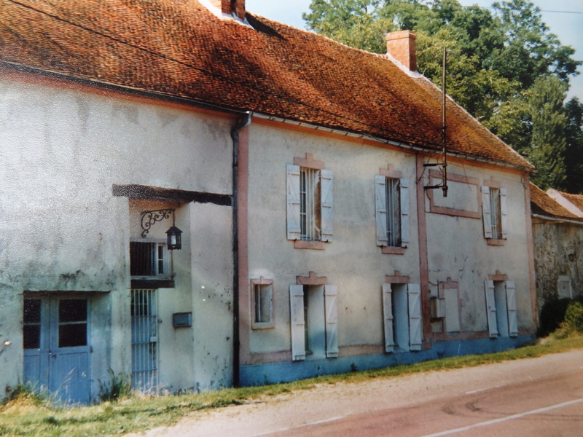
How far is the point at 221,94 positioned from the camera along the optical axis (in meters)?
14.6

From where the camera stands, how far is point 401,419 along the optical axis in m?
9.64

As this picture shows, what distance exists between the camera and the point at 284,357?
15031 mm

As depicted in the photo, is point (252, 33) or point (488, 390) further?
point (252, 33)

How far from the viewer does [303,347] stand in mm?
15422

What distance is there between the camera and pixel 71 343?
12.1 metres

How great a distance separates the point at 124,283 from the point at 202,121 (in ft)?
11.2

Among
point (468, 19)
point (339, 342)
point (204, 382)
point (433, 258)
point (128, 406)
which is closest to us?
point (128, 406)

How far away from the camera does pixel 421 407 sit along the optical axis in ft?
35.0

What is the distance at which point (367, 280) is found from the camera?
1727cm

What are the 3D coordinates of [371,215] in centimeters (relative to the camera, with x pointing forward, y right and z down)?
(1762, 187, -8)

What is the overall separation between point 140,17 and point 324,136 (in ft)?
15.2

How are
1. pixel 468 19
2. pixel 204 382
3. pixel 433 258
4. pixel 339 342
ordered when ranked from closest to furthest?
pixel 204 382
pixel 339 342
pixel 433 258
pixel 468 19

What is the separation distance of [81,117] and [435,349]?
10.9 metres

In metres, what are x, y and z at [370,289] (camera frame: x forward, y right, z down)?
(17.30, 1.82, 1.63)

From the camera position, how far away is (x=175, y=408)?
10781mm

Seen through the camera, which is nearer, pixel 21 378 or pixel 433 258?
pixel 21 378

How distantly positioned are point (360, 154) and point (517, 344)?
8.26m

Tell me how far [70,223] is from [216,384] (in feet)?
13.3

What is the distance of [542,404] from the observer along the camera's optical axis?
10.6 metres

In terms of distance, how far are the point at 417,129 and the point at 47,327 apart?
11.4m

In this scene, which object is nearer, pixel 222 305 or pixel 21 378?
pixel 21 378

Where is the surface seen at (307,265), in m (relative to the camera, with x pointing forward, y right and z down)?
(15.84, 0.35, 0.99)
